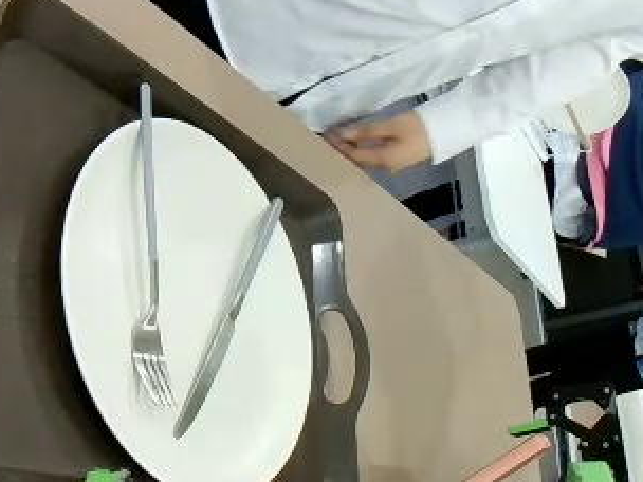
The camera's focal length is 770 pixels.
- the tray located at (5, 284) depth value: 15 inches
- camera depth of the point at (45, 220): 17 inches
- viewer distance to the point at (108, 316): 17 inches
